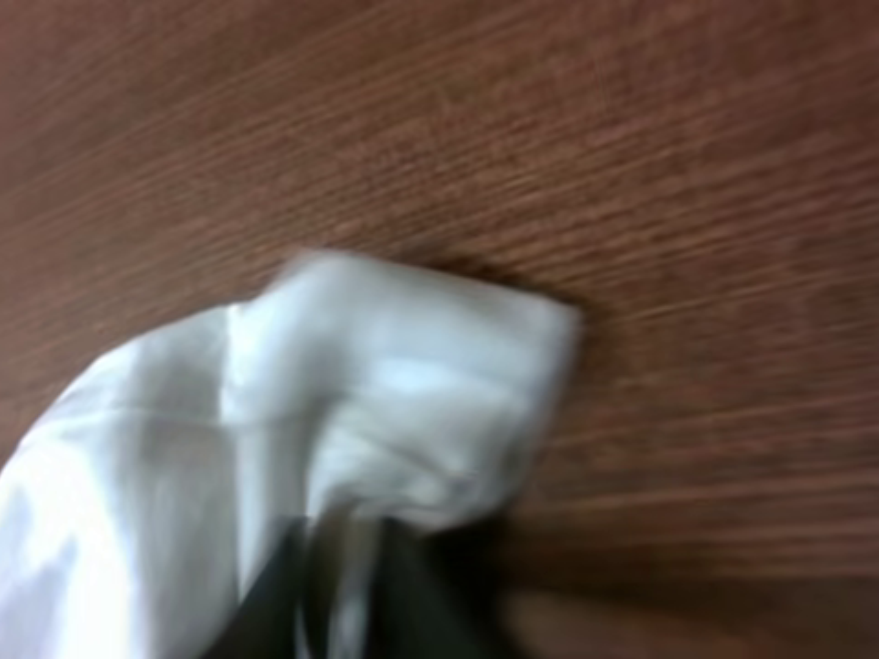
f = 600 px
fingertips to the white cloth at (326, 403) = 2.4 cm.
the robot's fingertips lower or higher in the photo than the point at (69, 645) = Higher.
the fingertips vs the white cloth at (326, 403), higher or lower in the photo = Lower.
